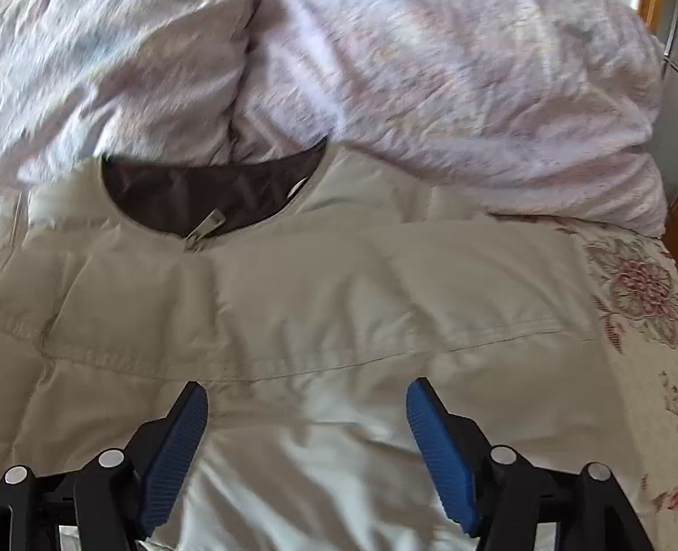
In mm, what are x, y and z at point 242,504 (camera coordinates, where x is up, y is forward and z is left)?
(-90, 116, 37)

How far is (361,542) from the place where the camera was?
10.8 cm

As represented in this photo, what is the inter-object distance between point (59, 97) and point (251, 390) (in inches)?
13.28

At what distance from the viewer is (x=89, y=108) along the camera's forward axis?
0.240 meters

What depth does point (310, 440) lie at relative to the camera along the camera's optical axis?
0.143 meters

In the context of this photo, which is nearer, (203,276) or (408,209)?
(203,276)

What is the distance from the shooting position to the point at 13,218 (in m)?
0.216

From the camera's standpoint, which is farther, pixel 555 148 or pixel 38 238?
pixel 555 148

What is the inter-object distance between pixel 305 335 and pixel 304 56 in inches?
9.70

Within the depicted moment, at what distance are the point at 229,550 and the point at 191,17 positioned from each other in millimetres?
373

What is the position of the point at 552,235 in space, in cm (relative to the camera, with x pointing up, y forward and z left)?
(2.9, 21.0, -14.6)

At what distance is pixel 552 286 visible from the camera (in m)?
0.176

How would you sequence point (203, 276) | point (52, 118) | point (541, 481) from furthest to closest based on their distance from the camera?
1. point (52, 118)
2. point (203, 276)
3. point (541, 481)

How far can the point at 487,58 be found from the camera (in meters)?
0.254

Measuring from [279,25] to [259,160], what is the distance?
5.47 inches

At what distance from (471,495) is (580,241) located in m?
0.357

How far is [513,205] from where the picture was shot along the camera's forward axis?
320mm

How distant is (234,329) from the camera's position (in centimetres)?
18.5

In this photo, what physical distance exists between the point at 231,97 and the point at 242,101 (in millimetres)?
11

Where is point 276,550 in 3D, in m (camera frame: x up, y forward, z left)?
(-0.104, 0.103, 0.021)

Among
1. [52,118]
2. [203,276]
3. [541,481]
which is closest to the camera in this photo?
[541,481]

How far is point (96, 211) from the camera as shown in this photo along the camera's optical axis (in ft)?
0.751

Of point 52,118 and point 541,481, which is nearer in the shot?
point 541,481
